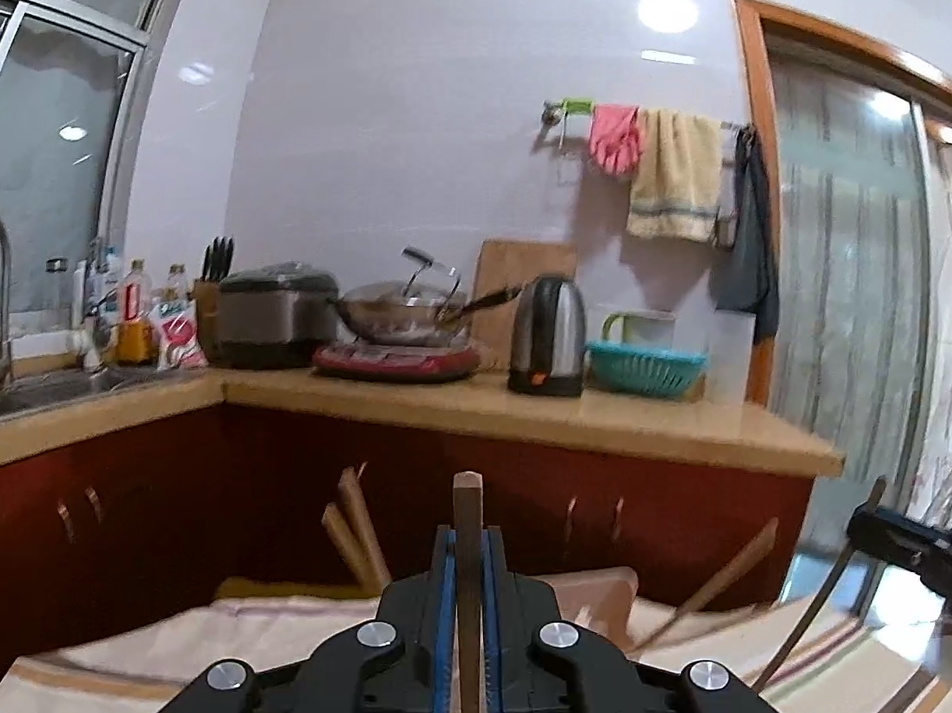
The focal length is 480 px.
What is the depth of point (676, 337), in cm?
115.8
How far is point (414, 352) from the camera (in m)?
0.942
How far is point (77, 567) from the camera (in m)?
0.518
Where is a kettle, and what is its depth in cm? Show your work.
Location: (548, 326)
Edges: (512, 332), (585, 337)
Span in the image = sqrt((585 - 512)**2 + (337 - 332)**2) = 73 px
True span ~ 13.5 cm
Depth = focal length * true span / span in the image = 480 * 13.5 / 73 = 88.8 cm
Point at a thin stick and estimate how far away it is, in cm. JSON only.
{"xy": [834, 575], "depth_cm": 18.6}
